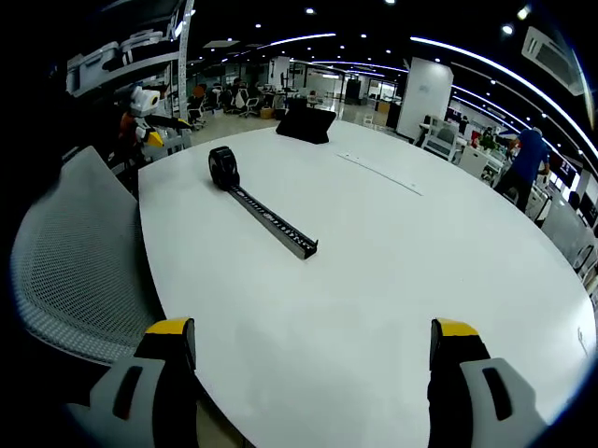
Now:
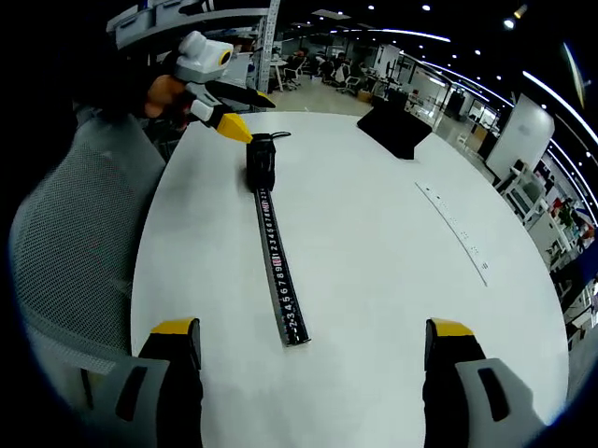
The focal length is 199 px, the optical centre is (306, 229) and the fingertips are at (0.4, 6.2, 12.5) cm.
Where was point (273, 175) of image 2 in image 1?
[237, 176]
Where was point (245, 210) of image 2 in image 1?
[226, 203]
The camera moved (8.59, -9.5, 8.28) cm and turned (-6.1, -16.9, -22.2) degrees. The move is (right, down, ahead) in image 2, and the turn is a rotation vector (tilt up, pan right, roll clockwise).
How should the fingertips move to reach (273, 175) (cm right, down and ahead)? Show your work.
In image 1: (237, 176)
Lens distortion: small
Corrected for the turn = (237, 176) rotated by (6.1, 16.9, 22.2) degrees = (324, 144)
Disparity in x = 324 - 273 = 51 px
Pixels from centre = 324 - 306 = 18 px
Depth = (focal length * move right - pixels from centre * move ahead) / disparity = (199 * 8.59 - 18 * 8.28) / 51 = (1709.41 - 149.04) / 51 = 1560.37 / 51 = 30.6 cm
Right of the camera: about -5.4 cm
Down from the camera: about -8.6 cm
Offset = (right, down, depth) - fingertips = (-5.4, -8.6, 30.6) - (0.4, 6.2, 12.5) = (-5.8, -14.8, 18.1) cm
If I closed now, would that point be between the fingertips? no
